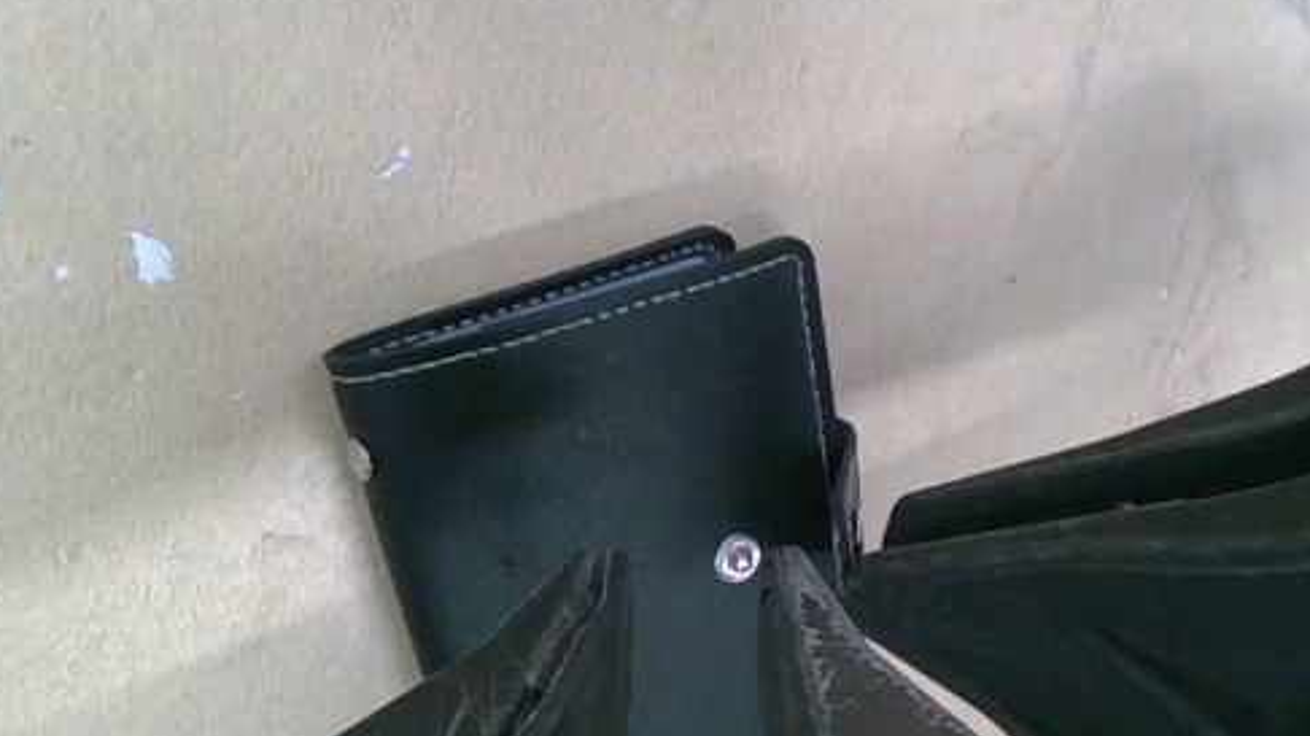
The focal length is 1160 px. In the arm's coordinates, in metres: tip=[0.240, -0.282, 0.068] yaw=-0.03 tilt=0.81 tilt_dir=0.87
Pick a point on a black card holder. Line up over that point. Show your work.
Black card holder: pixel (588, 411)
Where the gripper would land: (547, 483)
Offset right in the image ~ 0.007 m
Offset up in the image ~ 0.011 m
Image right, in the arm's axes = (cos(yaw), sin(yaw)) = (cos(-0.03), sin(-0.03)) = (1.000, -0.030)
Image up, in the arm's axes = (-sin(yaw), cos(yaw)) = (0.030, 1.000)
Move = offset right * image right + offset up * image up = 0.007 * (1.000, -0.030) + 0.011 * (0.030, 1.000) = (0.007, 0.011) m
Target = tip + move = (0.240, -0.282) + (0.007, 0.011) = (0.247, -0.271) m
Distance to move = sqrt(0.007**2 + 0.011**2) = 0.013 m
Lined up before the move (within 0.02 m)? 0.013 < 0.02, so yes
